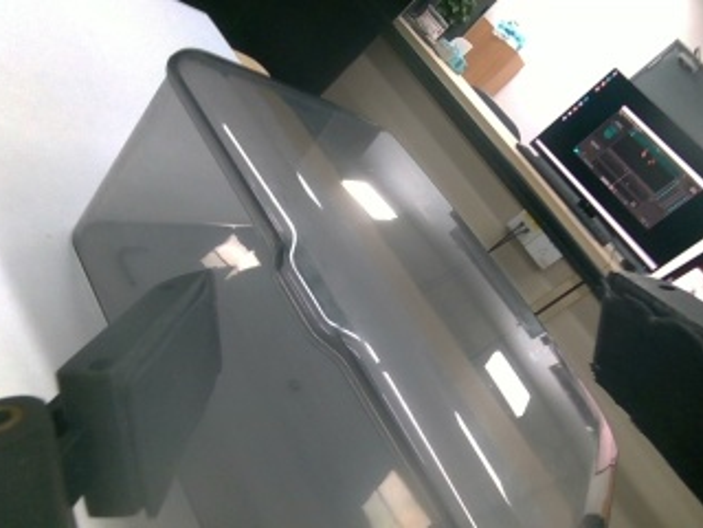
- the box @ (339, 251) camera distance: 6 in
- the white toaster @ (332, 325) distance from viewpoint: Not visible
